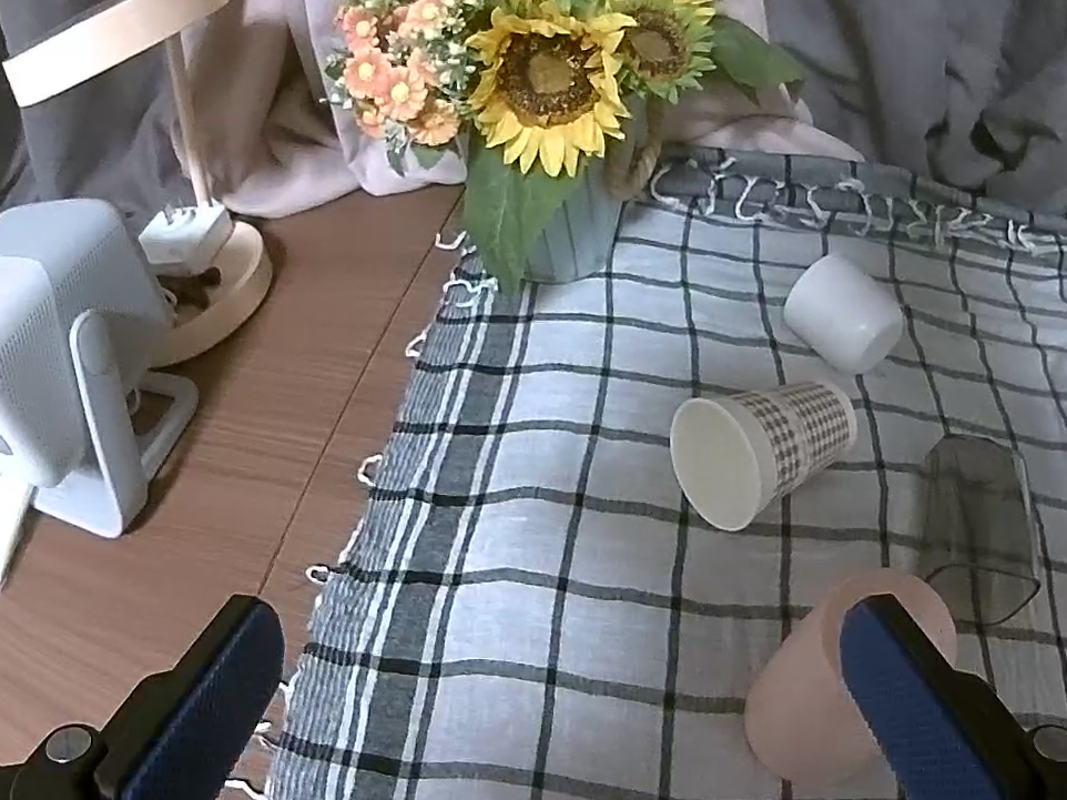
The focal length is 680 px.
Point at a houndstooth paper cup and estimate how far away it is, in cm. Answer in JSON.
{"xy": [759, 448], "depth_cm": 32.7}
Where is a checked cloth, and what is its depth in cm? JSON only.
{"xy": [548, 654], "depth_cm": 32.8}
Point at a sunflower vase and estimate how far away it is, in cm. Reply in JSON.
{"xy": [559, 99], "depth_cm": 34.4}
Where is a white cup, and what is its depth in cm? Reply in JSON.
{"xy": [842, 310], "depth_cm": 41.9}
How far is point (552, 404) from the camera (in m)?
0.440
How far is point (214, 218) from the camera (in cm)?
53.8
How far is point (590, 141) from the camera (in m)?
0.345
